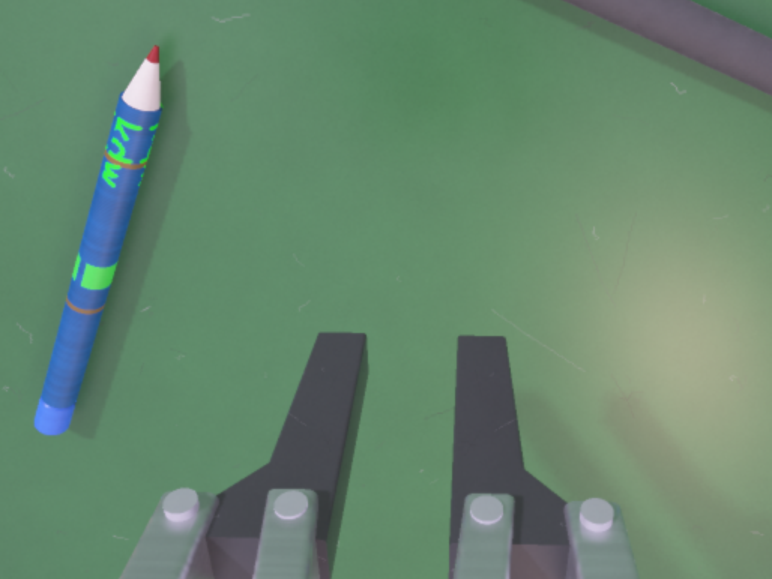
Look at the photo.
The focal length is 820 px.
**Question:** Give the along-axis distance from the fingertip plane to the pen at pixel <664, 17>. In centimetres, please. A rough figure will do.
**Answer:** 4 cm

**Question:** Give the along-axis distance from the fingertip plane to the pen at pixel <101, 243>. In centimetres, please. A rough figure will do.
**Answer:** 5 cm

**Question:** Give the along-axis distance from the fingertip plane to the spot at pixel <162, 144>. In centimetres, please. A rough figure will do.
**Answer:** 5 cm

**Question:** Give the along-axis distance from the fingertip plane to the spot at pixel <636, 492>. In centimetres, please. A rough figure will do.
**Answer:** 5 cm

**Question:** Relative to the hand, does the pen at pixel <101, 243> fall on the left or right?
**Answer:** left

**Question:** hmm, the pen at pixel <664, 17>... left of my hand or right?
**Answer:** right

